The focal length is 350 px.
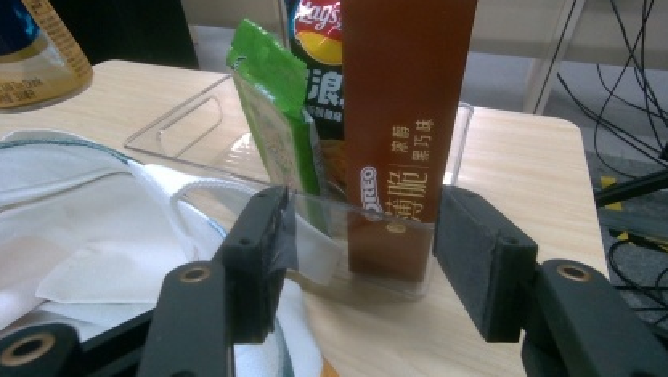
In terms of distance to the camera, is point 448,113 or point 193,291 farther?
point 448,113

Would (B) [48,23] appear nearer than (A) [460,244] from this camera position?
No

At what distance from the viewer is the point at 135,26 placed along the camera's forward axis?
1382 millimetres

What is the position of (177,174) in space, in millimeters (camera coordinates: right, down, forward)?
(-58, -5, 129)

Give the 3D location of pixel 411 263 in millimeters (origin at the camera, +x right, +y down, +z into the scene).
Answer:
(52, 51, 235)

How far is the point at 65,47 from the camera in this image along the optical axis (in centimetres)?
18.6

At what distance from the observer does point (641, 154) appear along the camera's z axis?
140.1 centimetres

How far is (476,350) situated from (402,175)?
0.410 ft

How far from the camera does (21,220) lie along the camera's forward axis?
0.764ft

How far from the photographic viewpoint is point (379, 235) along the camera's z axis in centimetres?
22.4

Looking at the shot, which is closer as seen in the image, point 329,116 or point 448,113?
point 448,113

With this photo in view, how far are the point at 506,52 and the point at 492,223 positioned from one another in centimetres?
157.3

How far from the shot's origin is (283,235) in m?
0.09

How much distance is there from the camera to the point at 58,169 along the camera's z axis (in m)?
0.17

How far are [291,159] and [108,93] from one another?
0.48m

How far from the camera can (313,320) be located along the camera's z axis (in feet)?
0.79

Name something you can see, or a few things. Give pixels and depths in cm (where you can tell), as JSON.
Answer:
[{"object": "clear tray", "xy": [175, 125]}, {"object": "brown Oreo box", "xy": [402, 116], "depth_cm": 16.7}]

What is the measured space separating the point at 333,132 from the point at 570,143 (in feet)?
0.96
